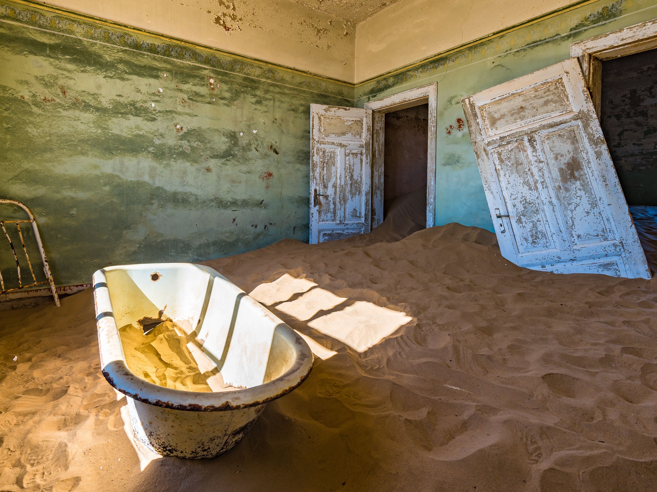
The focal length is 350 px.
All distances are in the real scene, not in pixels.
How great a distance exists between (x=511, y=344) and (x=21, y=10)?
526 centimetres

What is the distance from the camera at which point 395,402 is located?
1.63 m

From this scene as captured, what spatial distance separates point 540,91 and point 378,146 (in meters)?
2.77

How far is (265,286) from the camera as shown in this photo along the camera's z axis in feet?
11.6

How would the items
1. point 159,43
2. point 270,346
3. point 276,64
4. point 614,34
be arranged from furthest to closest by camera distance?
point 276,64, point 159,43, point 614,34, point 270,346

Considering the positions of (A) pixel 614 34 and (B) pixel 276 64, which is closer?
(A) pixel 614 34

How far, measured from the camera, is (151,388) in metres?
1.06

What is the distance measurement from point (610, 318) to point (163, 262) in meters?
4.42

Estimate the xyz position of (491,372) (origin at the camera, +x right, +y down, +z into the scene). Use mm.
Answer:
(872, 677, 1876)

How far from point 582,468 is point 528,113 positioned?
324 cm

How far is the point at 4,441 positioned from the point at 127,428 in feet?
1.66

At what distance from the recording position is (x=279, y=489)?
1.15 metres

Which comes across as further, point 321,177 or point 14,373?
point 321,177

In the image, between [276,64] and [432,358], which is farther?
[276,64]

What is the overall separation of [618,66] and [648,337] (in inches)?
310

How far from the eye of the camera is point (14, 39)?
3.38 m

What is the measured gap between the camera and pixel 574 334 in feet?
7.37

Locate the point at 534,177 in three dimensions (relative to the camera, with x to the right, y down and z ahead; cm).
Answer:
(203, -68, 346)

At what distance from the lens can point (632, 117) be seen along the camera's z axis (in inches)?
286

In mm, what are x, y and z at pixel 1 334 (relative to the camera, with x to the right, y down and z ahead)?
(-2575, 702, 2704)

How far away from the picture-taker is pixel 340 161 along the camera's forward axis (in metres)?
5.44

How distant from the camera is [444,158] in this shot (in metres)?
4.75

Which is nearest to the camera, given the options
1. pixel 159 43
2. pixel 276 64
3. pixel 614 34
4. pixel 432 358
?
pixel 432 358
